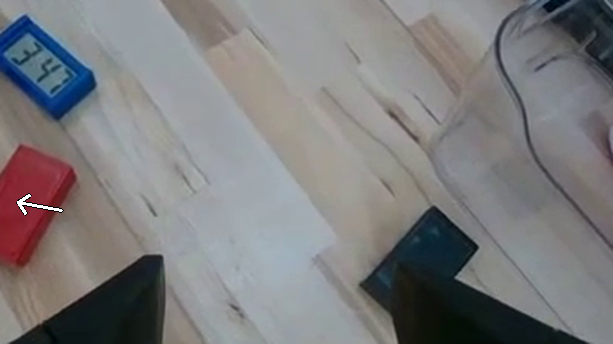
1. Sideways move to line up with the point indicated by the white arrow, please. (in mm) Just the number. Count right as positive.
-126
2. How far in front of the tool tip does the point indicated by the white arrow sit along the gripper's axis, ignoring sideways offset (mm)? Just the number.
189
